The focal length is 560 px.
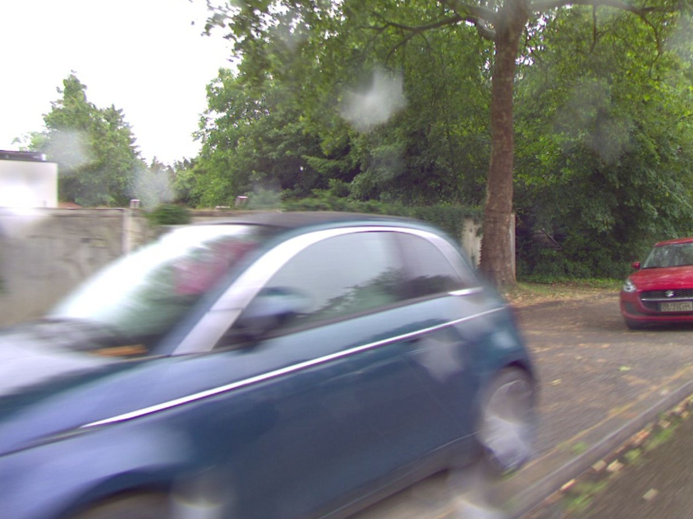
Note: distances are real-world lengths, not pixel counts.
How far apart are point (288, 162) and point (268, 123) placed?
2.43 metres

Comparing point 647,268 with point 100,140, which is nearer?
point 647,268

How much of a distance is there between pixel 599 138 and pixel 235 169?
803 inches

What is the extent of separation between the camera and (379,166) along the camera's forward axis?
86.8ft

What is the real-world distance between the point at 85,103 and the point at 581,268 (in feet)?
122

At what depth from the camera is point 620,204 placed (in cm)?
2196

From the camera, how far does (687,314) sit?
27.5 feet

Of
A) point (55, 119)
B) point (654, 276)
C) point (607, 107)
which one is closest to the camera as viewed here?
point (654, 276)

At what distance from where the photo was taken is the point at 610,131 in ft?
59.7

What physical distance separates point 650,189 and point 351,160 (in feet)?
44.0

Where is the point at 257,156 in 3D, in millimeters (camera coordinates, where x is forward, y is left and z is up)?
(32272, 5239, 5854)

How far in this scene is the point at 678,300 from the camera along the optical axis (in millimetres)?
8430

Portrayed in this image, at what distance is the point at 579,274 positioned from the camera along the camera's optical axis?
20.4m

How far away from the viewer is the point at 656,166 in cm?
2204

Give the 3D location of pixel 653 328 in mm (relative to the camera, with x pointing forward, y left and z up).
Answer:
(8850, -4798, -1034)

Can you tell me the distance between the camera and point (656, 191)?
18780 millimetres

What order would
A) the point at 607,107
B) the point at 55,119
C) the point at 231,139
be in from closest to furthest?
the point at 607,107 → the point at 231,139 → the point at 55,119

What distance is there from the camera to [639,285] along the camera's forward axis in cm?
866

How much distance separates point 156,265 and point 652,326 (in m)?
8.81

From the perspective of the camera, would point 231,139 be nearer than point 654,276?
No

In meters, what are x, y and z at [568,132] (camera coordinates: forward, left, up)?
(23.26, -9.32, 5.15)

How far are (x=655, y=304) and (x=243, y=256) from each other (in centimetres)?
812

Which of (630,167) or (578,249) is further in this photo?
(578,249)
